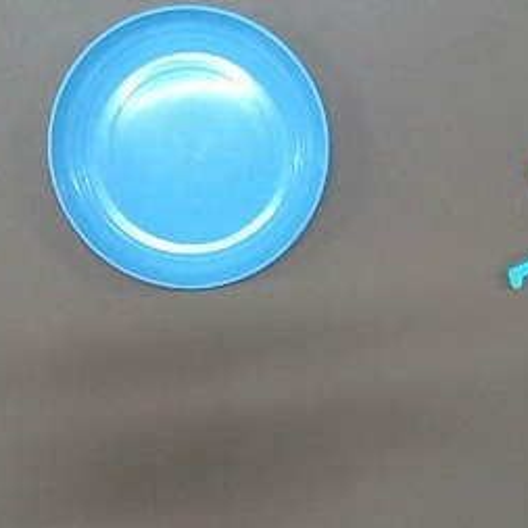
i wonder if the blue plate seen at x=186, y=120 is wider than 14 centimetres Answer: yes
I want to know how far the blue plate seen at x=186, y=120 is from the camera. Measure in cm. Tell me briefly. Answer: 58.4 centimetres, roughly.
